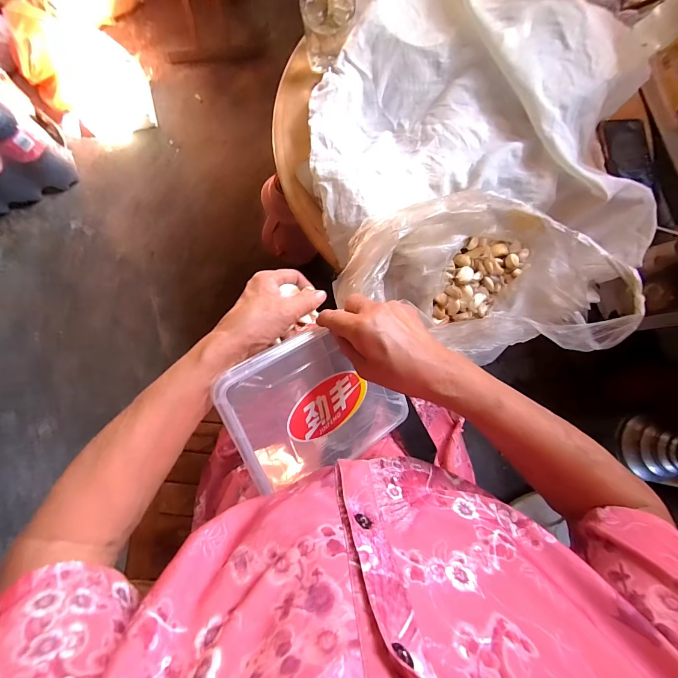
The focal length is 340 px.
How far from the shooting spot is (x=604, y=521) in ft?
0.834

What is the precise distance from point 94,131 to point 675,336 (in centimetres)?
178.4

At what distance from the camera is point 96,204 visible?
1002 mm

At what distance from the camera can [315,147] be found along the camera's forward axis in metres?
0.479

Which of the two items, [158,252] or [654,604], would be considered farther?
[158,252]

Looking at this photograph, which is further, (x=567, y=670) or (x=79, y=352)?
(x=79, y=352)

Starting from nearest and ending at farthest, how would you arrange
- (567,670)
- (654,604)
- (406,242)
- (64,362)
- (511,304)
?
(567,670) → (654,604) → (406,242) → (511,304) → (64,362)

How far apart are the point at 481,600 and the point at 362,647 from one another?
0.079 meters

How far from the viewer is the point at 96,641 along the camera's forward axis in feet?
0.605

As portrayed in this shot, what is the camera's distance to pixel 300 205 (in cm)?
52.6

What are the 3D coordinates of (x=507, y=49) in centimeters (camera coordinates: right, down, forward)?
(22.7, -38.9, 45.8)

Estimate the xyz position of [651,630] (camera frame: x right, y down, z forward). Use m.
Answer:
(0.172, 0.161, 0.188)

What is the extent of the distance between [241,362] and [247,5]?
1.279 meters

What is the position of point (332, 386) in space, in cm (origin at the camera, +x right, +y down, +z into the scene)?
(-0.7, 4.9, 35.1)

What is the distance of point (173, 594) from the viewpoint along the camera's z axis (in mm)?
206

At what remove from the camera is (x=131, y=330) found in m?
0.966

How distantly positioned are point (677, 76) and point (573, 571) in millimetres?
777

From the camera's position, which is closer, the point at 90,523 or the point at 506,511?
the point at 90,523

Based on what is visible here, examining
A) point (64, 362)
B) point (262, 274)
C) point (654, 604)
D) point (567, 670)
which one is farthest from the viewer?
point (64, 362)

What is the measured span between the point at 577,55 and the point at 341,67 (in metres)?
0.329

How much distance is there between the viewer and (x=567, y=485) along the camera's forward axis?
0.275 m

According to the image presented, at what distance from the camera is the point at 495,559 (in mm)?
225

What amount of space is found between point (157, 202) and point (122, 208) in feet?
0.331
